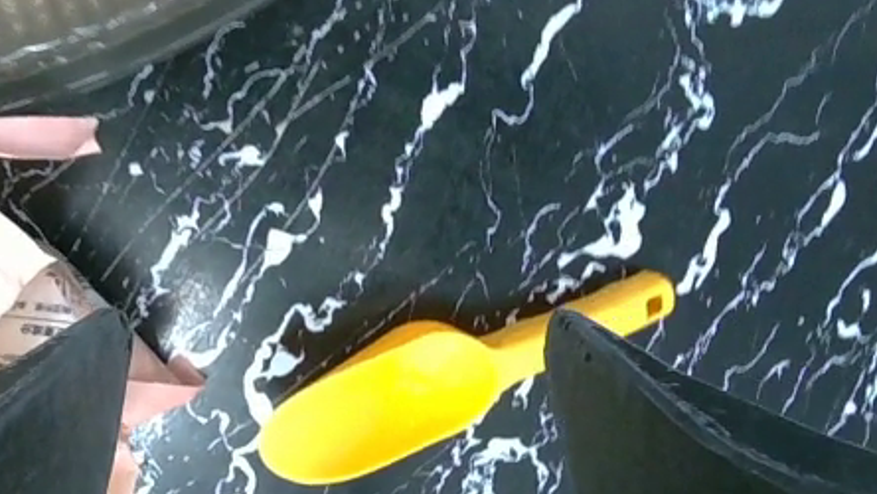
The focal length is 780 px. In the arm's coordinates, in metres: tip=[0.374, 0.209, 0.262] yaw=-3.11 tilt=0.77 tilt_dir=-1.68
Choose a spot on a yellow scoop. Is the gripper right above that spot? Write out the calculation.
Yellow scoop: at (429, 378)
Spot straight below the gripper: (281, 217)
Offset right in the picture ≈ 0.071 m
Offset up in the picture ≈ -0.079 m
Picture right, in the arm's axes = (cos(yaw), sin(yaw)) = (cos(-3.11), sin(-3.11)) = (-1.000, -0.032)
Picture up, in the arm's axes = (-sin(yaw), cos(yaw)) = (0.032, -1.000)
Move = offset right × picture right + offset up × picture up = 0.071 × (-1.000, -0.032) + (-0.079) × (0.032, -1.000) = (-0.074, 0.077) m
Goal = tip + move = (0.374, 0.209) + (-0.074, 0.077) = (0.300, 0.286) m
Length of the move = √((-0.074)² + 0.077²) = 0.107 m
Lined up (within 0.02 m)? 0.107 ≥ 0.02, so no
